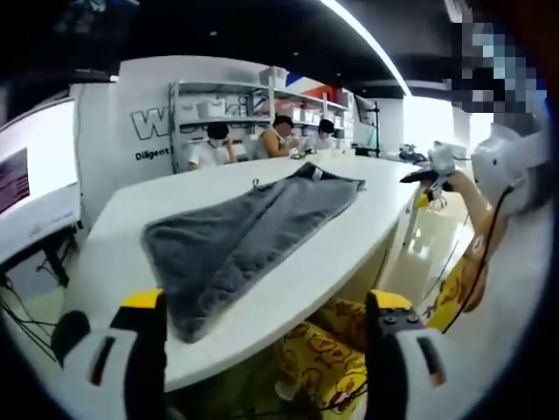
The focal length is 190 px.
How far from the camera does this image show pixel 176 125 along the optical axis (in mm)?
2206

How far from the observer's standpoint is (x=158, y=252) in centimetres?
27.2

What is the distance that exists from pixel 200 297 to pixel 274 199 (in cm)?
33.1

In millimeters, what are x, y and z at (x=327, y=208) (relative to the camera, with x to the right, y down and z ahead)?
(123, -3, 433)

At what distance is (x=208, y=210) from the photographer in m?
0.45

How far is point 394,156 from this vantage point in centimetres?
303.1

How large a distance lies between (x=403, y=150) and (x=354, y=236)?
393.9 centimetres

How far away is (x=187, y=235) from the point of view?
0.32 m

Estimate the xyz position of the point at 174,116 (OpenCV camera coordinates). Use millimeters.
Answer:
(-1524, -1385, 2178)

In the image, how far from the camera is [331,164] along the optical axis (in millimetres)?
1248

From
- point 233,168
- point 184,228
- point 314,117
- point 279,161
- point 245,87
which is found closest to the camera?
point 184,228

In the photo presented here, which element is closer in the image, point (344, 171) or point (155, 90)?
point (344, 171)

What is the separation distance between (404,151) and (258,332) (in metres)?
4.03

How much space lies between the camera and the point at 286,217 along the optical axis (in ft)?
1.29

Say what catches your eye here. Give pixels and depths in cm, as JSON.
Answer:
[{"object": "white table", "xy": [332, 262], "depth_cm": 24.9}, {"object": "grey towel", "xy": [249, 232], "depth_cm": 32.9}]

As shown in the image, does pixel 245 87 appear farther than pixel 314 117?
No

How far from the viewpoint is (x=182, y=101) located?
225.1cm

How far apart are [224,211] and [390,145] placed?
639.7 centimetres
